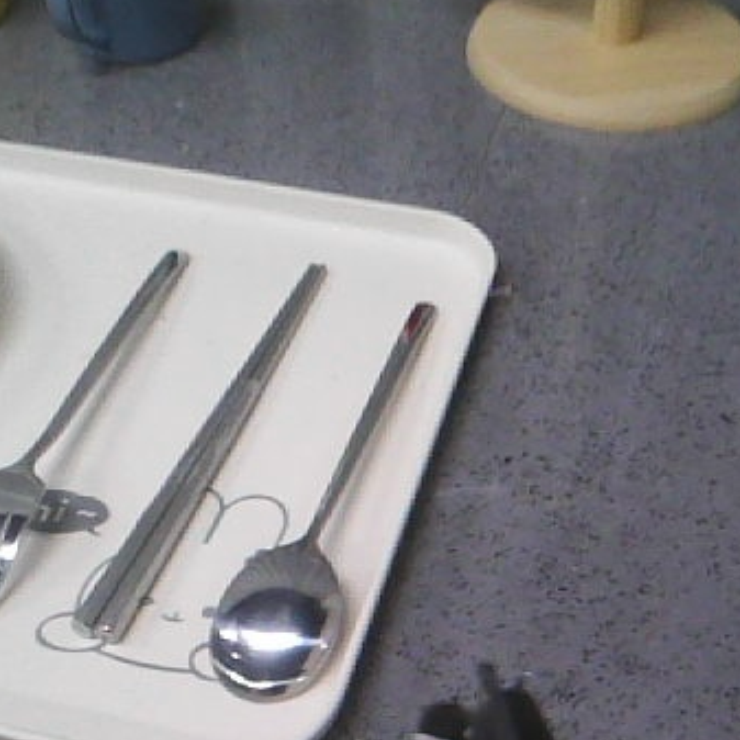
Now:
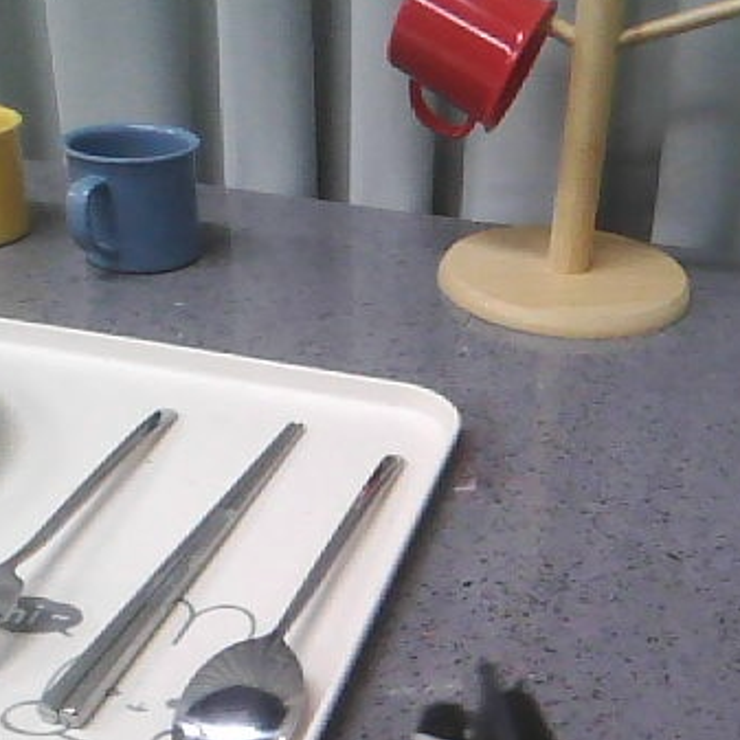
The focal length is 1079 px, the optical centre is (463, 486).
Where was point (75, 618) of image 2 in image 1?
[102, 514]
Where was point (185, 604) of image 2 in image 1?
[214, 495]
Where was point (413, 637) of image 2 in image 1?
[451, 527]
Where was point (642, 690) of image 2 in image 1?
[690, 582]
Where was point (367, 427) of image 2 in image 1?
[395, 267]
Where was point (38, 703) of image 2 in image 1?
[72, 616]
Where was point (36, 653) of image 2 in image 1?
[66, 556]
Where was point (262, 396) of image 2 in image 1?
[279, 229]
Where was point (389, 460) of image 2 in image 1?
[420, 309]
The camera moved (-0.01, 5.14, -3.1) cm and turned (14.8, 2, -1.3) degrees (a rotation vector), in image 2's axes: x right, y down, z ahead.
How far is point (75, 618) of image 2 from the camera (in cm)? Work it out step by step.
In image 1: (102, 514)
Lens distortion: small
Corrected for the turn = (102, 514) rotated by (-14.8, -2, 1.3) degrees = (40, 794)
Shift in y = 794 - 618 = 176 px
Pixels from centre = 794 - 486 = 308 px
Depth = (focal length · move down - pixels from centre · move ahead) / shift = (1079 · 5.14 - 308 · (-3.1)) / 176 = (5546.06 - (-954.8)) / 176 = 6500.86 / 176 = 36.9 cm
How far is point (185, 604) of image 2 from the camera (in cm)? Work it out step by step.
In image 1: (214, 495)
Lens distortion: small
Corrected for the turn = (214, 495) rotated by (-14.8, -2, 1.3) degrees = (161, 776)
Shift in y = 776 - 604 = 172 px
Pixels from centre = 776 - 486 = 290 px
Depth = (focal length · move down - pixels from centre · move ahead) / shift = (1079 · 5.14 - 290 · (-3.1)) / 172 = (5546.06 - (-899)) / 172 = 6445.06 / 172 = 37.5 cm
